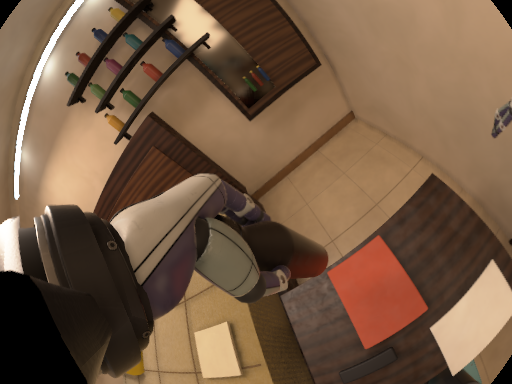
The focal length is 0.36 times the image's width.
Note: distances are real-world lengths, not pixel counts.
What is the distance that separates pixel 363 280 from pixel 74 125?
2.000m

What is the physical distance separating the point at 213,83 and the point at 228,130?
412mm

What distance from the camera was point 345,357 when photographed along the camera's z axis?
324mm

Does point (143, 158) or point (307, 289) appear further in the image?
point (143, 158)

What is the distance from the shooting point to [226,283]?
0.272ft

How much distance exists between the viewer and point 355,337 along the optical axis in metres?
0.348

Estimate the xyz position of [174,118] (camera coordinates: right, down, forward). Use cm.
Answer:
(-60.3, -54.4, 118.7)

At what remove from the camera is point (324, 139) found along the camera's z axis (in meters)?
1.635

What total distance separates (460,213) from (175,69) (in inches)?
60.89

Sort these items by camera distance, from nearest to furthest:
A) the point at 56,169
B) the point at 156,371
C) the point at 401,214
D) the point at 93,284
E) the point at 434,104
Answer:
the point at 93,284
the point at 401,214
the point at 434,104
the point at 156,371
the point at 56,169

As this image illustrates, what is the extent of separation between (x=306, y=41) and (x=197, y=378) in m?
2.178

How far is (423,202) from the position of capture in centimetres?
40.9

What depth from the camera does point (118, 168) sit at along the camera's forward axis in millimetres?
1072

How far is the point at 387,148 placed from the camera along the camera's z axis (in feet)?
3.879

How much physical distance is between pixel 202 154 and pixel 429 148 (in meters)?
1.646

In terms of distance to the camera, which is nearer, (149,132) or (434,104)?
(434,104)

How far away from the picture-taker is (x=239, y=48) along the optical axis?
924mm

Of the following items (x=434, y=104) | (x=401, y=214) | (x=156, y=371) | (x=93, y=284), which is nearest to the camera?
(x=93, y=284)

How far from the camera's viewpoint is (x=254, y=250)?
0.139 metres

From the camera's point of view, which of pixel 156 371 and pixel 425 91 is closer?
pixel 425 91

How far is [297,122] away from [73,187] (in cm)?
225.1

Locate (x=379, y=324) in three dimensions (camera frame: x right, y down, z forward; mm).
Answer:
(324, 347, 311)

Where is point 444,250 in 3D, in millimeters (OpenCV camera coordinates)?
(534, 166, 300)
